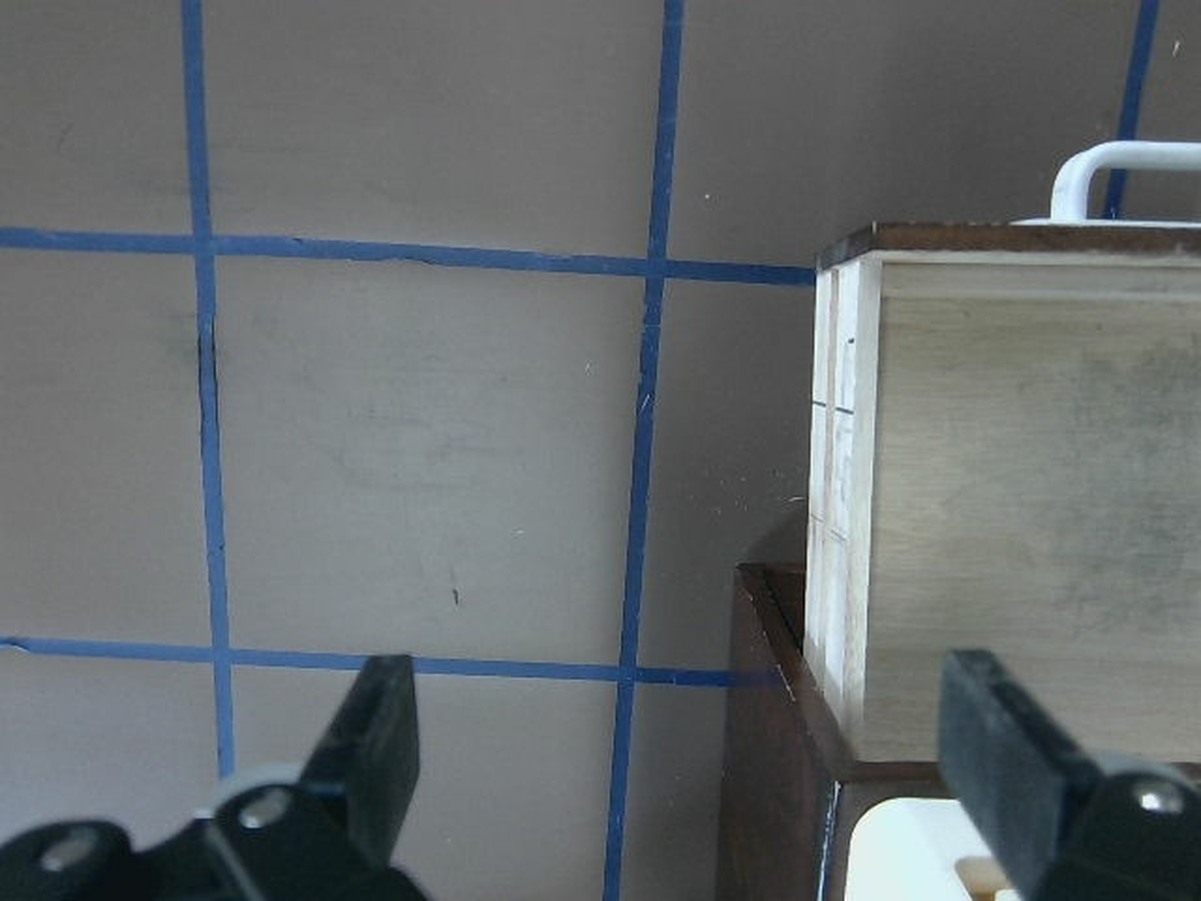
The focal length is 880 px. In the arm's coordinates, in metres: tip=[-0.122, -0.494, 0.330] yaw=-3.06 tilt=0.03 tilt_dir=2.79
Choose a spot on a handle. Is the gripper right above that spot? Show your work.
Handle: pixel (1119, 154)
Spot straight below the gripper: (631, 388)
Offset right in the picture ~ 0.179 m
Offset up in the picture ~ 0.105 m
Picture right, in the arm's axes = (cos(yaw), sin(yaw)) = (cos(-3.06), sin(-3.06)) = (-0.997, -0.082)
Picture up, in the arm's axes = (-sin(yaw), cos(yaw)) = (0.082, -0.997)
Move = offset right * picture right + offset up * picture up = 0.179 * (-0.997, -0.082) + 0.105 * (0.082, -0.997) = (-0.170, -0.119) m
Goal = tip + move = (-0.122, -0.494) + (-0.170, -0.119) = (-0.292, -0.613) m
Distance to move = sqrt((-0.170)**2 + (-0.119)**2) = 0.208 m
Lined up (within 0.02 m)? 0.208 >= 0.02, so no
